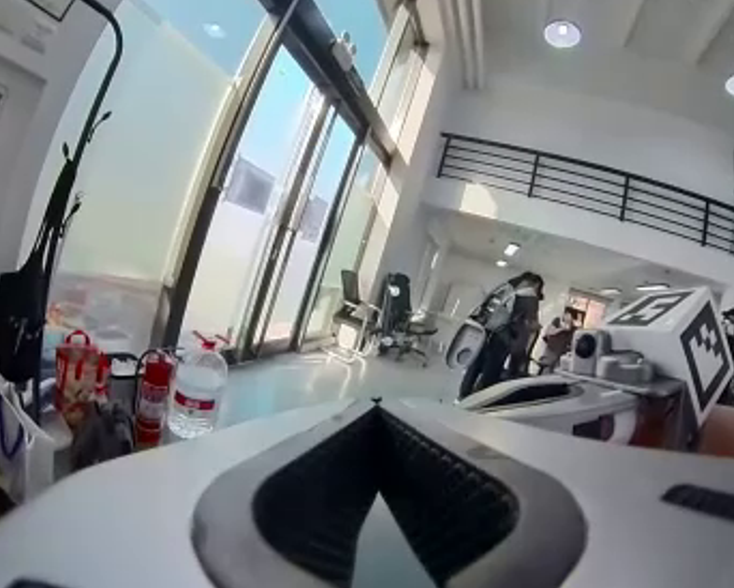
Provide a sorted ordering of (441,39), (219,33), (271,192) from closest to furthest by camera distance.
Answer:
1. (219,33)
2. (271,192)
3. (441,39)

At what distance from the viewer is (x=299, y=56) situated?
79.83 inches

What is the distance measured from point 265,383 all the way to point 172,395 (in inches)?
42.85

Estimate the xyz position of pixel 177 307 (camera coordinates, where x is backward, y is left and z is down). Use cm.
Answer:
(-183.5, 115.1, 11.0)

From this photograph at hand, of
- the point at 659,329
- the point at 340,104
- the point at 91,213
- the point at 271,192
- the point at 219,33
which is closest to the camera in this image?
the point at 659,329

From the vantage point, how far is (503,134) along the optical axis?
15.308ft

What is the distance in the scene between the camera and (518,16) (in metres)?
3.77

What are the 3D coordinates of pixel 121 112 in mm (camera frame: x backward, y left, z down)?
(-1182, 1188, -819)

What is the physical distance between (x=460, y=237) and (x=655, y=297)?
575.3 cm

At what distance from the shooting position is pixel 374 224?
4.19 meters

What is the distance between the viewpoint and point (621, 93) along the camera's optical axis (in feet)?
12.97

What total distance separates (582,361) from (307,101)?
2780 mm

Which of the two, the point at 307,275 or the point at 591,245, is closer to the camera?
the point at 307,275

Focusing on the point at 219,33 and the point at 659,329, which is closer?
the point at 659,329

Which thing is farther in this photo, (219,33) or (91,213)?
(219,33)

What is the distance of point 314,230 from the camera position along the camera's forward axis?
3077 mm

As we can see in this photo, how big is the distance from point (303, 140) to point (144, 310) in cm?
176.2

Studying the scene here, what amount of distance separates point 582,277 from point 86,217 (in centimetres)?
699.8

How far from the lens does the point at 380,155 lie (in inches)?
150.23

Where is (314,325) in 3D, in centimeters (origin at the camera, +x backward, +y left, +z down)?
(-366.9, 59.2, 35.8)

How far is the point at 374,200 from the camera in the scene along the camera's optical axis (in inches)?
161.38

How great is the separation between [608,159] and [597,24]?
2231mm

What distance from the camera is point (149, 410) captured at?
133.6 centimetres
